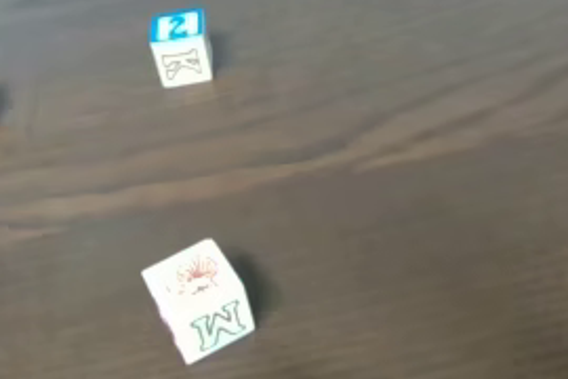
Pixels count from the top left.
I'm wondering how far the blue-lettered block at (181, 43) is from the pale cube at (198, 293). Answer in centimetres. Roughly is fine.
17 centimetres.
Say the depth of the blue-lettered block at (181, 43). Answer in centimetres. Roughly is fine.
37 centimetres.
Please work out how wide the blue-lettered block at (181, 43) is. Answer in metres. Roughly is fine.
0.03 metres.
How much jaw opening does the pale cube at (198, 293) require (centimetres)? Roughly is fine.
3 centimetres.
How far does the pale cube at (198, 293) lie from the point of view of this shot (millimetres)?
252 millimetres.
